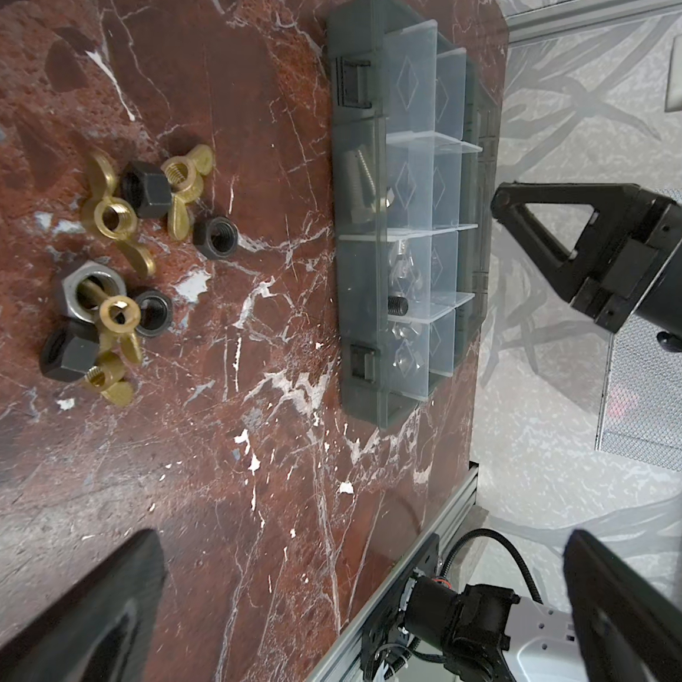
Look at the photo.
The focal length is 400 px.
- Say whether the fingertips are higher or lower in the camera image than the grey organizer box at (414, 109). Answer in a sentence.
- The fingertips are lower in the camera image.
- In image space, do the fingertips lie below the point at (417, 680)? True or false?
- False.
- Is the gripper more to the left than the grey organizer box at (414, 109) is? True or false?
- true
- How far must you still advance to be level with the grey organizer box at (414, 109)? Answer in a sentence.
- Moving straight along its axis, the tool tip reaches the level of the grey organizer box at (414, 109) after 11.6 inches.
